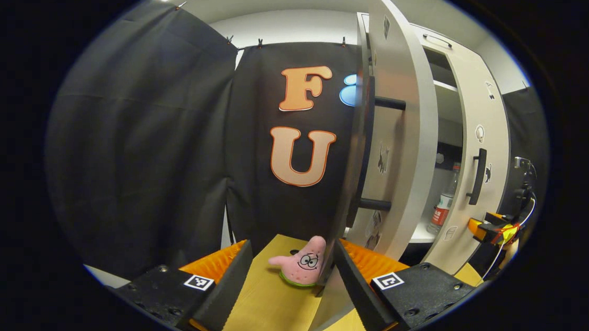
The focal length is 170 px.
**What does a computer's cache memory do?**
It keeps frequently used data close to the processor so it can be reached faster.

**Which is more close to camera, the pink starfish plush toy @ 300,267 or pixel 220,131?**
pink starfish plush toy @ 300,267

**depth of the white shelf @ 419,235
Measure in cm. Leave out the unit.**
31.4

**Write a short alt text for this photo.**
A fisheye view from a gripper facing a pink toy, an open cabinet door and black curtains with large letters on them.

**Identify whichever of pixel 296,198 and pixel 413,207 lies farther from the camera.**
pixel 296,198

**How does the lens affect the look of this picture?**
It is a wide fisheye view, with bent edges and dark corners around a rounded frame.

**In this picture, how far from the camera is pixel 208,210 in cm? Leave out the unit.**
75.1

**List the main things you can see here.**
Gripper fingers, pink toy, cabinet, bottle, black curtains, large letters

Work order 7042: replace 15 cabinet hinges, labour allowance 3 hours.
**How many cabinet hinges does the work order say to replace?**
The work order says to replace 15 cabinet hinges.

